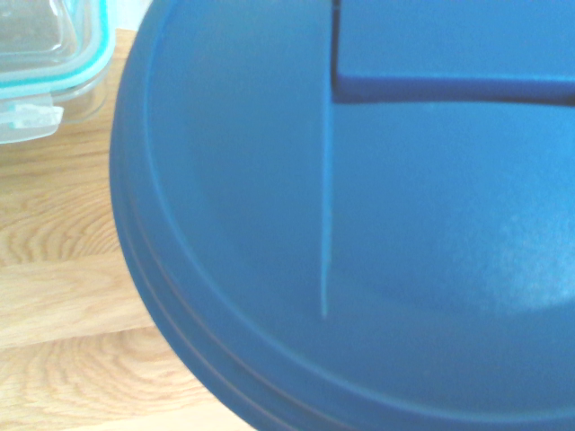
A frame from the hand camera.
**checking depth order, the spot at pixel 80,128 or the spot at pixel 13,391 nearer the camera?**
the spot at pixel 13,391

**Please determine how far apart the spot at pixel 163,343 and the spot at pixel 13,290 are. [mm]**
about 96 millimetres

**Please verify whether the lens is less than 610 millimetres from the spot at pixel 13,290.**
yep

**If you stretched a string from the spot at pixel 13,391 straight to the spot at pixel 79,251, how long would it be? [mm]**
about 87 millimetres

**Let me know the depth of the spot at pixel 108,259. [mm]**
about 346 millimetres

